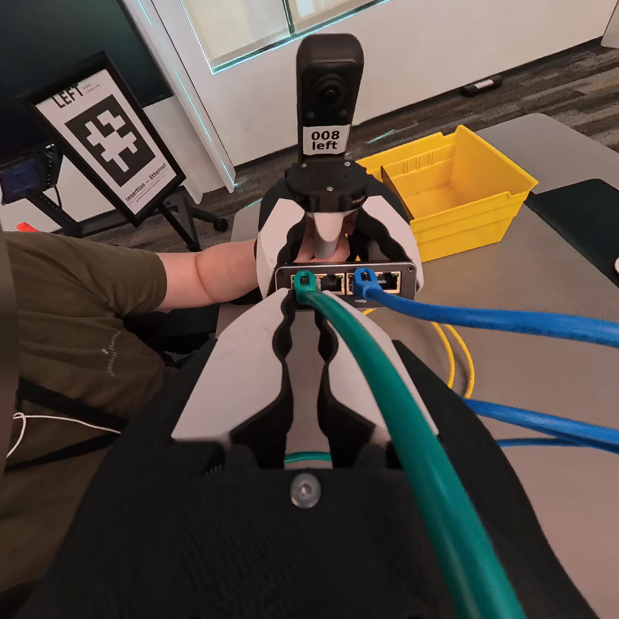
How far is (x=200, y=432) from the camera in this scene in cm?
6.4

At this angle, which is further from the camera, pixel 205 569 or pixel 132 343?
pixel 132 343

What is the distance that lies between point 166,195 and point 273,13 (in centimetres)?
219.0

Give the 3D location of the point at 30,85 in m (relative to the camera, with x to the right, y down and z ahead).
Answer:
(-1.075, -0.861, 1.000)

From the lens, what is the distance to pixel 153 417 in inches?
2.67

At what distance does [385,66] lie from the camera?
2.171 meters

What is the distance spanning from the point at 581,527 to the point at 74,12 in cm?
170.3

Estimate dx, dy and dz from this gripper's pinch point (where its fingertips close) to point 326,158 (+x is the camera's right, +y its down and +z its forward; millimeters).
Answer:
(17, -133, 95)

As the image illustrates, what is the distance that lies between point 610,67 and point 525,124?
104.83 inches

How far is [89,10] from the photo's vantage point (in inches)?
34.62

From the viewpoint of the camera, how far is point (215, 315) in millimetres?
639

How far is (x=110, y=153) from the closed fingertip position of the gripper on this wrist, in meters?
0.812

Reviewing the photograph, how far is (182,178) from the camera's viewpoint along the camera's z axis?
2.774 feet

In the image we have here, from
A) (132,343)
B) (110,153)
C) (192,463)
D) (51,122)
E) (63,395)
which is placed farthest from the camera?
(110,153)

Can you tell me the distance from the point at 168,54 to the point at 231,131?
64.4 cm

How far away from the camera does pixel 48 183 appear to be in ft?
3.971

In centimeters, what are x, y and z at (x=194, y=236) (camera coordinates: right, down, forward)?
(-66.1, -42.3, 149.7)

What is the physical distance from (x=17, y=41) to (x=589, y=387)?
1.787 metres

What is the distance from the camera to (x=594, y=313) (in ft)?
1.041

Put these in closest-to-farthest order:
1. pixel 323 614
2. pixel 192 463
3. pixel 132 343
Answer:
pixel 323 614 < pixel 192 463 < pixel 132 343

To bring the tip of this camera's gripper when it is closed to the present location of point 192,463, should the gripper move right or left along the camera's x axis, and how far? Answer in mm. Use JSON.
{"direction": "left", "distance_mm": 25}

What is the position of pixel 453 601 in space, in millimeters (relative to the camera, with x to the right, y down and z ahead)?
(21, 43, 38)

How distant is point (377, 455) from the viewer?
5.9cm

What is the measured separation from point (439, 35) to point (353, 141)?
94.9 centimetres

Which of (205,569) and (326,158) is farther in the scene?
(326,158)

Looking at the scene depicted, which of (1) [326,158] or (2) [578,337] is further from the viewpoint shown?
(1) [326,158]

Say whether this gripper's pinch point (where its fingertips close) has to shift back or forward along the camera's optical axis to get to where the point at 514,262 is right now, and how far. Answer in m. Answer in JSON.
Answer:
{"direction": "forward", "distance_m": 0.243}
